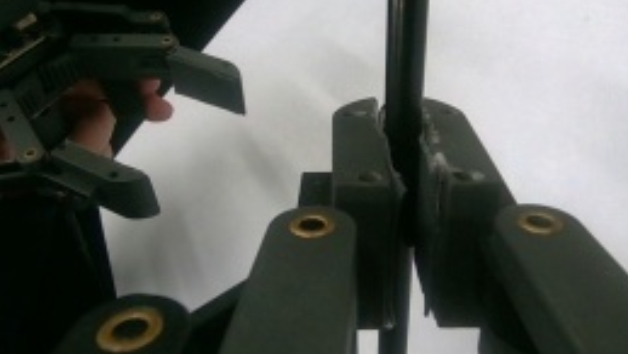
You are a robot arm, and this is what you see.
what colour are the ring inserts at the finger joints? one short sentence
They're a brass gold colour.
Pick the farther one: the rod at (406, 15) or point (483, 27).
Point (483, 27), by depth.
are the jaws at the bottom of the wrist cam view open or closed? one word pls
Closed
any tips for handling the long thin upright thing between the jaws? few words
Grip firmly, keep it upright.
Now determine: point (512, 122) or point (602, 168), which is farther from the camera?
Point (512, 122), by depth.
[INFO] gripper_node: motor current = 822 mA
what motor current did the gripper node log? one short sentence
The gripper node logged a motor current of 822 mA.
